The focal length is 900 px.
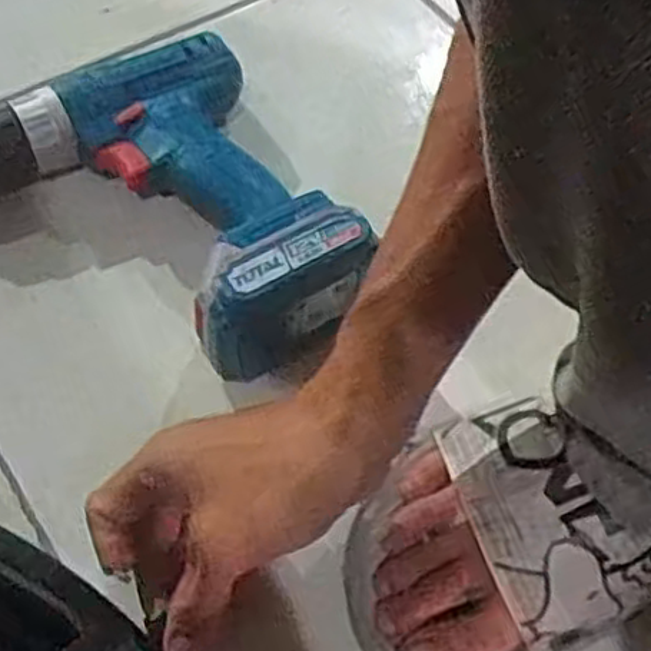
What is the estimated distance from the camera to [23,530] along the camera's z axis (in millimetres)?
416

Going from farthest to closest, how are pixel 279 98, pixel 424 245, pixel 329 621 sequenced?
pixel 279 98
pixel 329 621
pixel 424 245

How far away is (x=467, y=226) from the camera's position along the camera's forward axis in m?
0.350

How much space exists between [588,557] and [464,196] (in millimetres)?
157

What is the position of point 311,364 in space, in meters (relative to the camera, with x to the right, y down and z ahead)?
(-0.008, 0.020, 0.467)

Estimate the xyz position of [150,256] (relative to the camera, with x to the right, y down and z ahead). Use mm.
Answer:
(-97, -38, 497)

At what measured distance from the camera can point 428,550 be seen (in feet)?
1.349

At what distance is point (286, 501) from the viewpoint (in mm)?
350

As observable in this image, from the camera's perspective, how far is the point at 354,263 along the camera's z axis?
1.438ft

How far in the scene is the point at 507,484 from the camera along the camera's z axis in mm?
401

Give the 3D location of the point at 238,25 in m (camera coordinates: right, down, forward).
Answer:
(-0.059, -0.204, 0.600)

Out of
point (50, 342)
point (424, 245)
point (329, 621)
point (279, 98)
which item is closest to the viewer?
point (424, 245)

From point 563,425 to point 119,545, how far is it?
0.199 m

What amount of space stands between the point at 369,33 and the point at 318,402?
346 mm

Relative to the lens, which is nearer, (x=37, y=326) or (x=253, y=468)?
(x=253, y=468)

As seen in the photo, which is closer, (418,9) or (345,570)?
(345,570)

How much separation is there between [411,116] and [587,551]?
0.299 metres

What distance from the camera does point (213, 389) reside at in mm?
468

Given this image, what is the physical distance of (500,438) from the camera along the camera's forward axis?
41.6 cm

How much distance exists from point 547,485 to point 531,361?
0.108 metres

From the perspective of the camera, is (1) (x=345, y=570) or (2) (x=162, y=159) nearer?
(1) (x=345, y=570)

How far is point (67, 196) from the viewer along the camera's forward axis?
505 mm

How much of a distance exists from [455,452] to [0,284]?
25.7cm
